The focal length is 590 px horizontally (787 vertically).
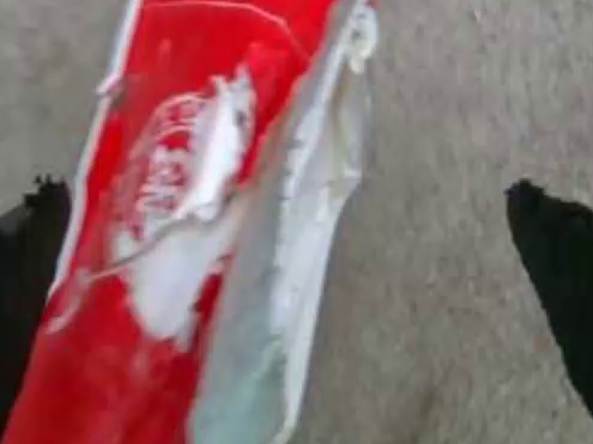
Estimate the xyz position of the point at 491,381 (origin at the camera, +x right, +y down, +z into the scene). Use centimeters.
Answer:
(6.1, 3.8, 19.1)

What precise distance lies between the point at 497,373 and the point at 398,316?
0.034 m

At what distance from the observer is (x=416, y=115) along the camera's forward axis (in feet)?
0.657

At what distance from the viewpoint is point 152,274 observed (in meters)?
0.133

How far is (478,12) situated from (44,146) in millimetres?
152

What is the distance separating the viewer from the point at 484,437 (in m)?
0.188

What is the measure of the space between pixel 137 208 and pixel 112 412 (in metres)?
0.036

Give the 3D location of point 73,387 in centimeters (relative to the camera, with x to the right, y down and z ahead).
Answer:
(-5.1, 2.8, 12.8)

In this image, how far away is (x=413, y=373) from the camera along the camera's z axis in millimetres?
187

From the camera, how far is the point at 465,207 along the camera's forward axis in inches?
7.79

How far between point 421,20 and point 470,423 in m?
0.102

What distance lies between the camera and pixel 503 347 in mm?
193

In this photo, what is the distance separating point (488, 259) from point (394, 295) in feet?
0.108

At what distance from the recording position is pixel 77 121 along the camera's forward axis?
0.181 metres

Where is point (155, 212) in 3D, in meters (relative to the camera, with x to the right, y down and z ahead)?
(-0.034, -0.002, 0.137)

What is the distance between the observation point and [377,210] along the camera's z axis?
0.193m

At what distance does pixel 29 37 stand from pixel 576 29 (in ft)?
0.621

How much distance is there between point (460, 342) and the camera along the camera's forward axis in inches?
7.51
